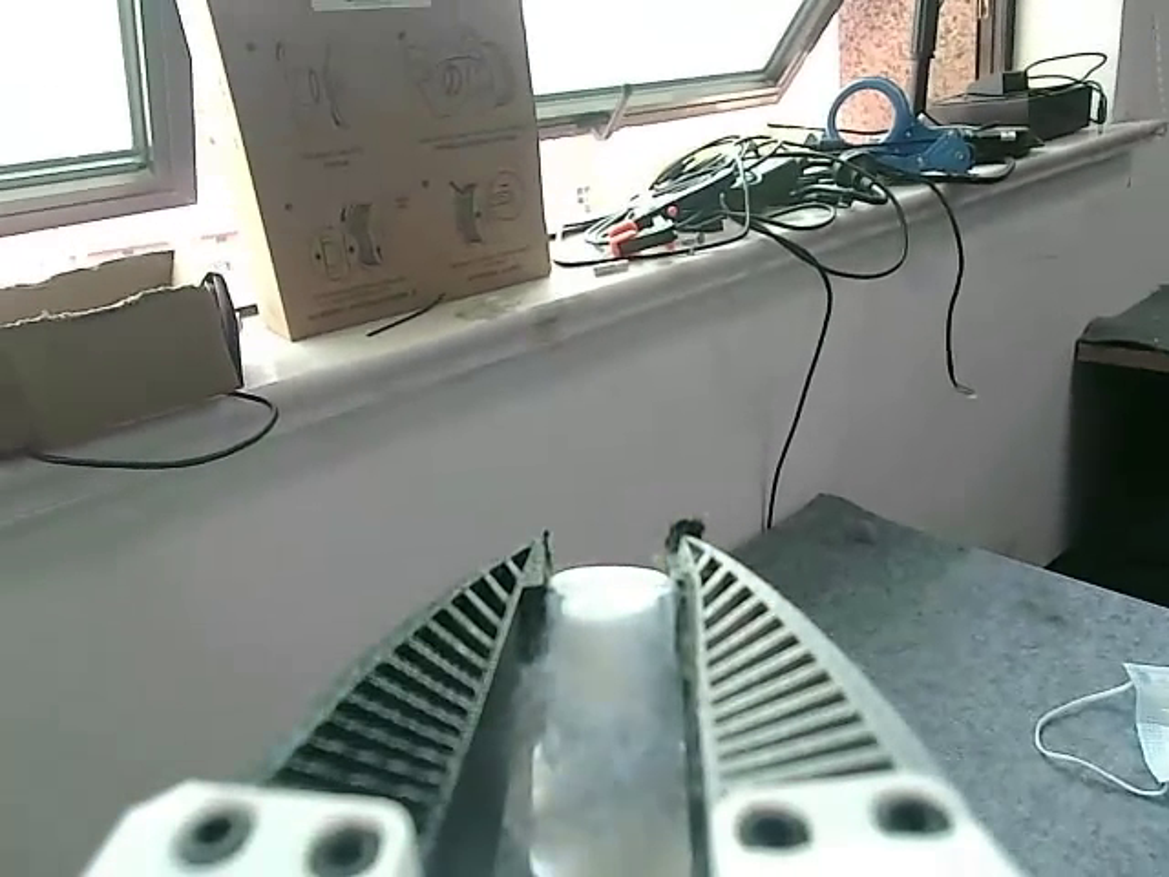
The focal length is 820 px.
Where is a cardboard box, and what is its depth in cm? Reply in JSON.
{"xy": [384, 159], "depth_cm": 47.8}
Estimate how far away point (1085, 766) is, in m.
0.45
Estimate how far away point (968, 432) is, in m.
0.95
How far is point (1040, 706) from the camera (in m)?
0.50
